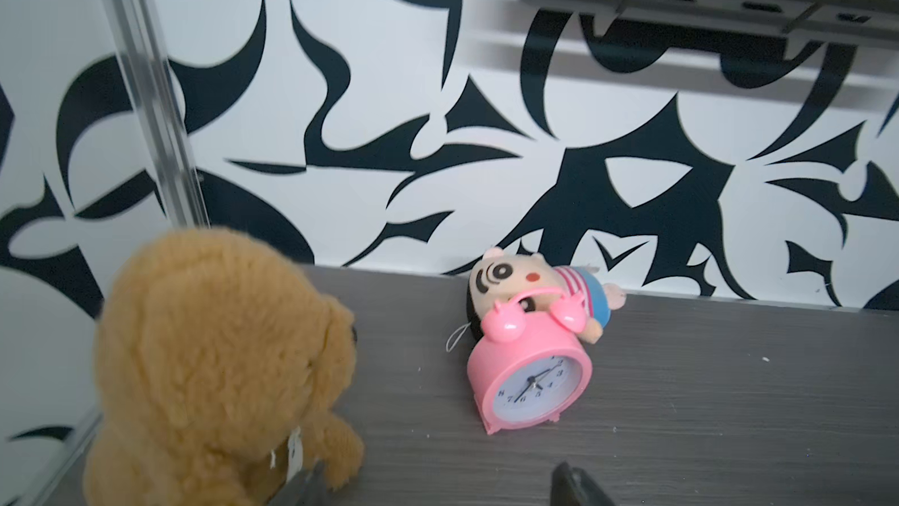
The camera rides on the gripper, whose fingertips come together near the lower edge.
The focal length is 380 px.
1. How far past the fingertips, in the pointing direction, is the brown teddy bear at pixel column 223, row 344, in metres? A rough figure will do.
The brown teddy bear at pixel column 223, row 344 is 0.06 m ahead.
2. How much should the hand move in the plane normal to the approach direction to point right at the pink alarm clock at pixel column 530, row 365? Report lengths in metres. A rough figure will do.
Aligning the claw with the pink alarm clock at pixel column 530, row 365 in gripper coordinates takes 0.08 m right and 0.12 m down.
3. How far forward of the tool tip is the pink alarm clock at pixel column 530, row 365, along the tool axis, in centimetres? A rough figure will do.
Something like 19 cm.
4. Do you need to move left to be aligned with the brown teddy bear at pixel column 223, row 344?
Yes
